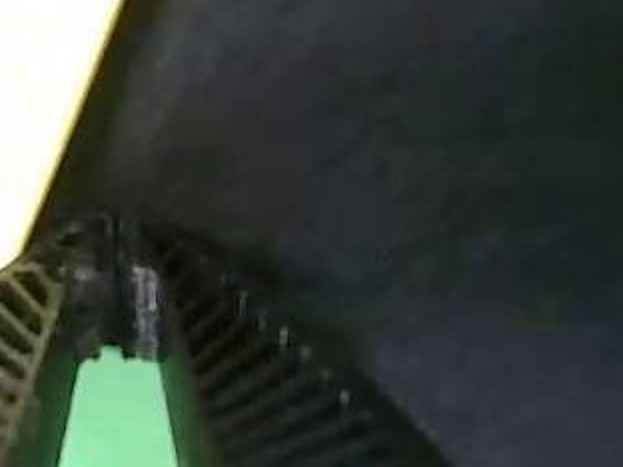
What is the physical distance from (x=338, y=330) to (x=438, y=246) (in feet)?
0.06

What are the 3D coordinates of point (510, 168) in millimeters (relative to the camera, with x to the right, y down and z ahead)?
(23, -8, 111)

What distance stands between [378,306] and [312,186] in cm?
2.2

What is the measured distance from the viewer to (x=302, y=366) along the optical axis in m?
0.10

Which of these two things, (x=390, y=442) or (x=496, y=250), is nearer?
(x=390, y=442)

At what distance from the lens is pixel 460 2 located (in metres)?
0.10

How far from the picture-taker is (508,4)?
9.7 centimetres

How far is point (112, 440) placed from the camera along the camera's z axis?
139 millimetres

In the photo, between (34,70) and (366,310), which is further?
(366,310)

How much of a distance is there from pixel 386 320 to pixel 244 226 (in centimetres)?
2.5

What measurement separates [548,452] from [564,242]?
41 millimetres

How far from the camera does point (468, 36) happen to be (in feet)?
0.33

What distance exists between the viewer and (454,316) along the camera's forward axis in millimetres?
126

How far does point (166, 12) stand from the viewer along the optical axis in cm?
9.5

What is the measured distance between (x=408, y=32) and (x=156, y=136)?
31mm

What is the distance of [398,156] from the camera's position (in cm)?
10.9

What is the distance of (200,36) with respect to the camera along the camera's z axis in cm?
9.7

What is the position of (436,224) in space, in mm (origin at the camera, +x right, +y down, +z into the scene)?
(15, -1, 116)

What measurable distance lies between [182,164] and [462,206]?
34 millimetres

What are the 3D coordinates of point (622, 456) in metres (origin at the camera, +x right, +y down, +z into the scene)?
(0.044, 0.032, 0.146)

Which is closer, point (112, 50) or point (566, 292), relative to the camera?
point (112, 50)
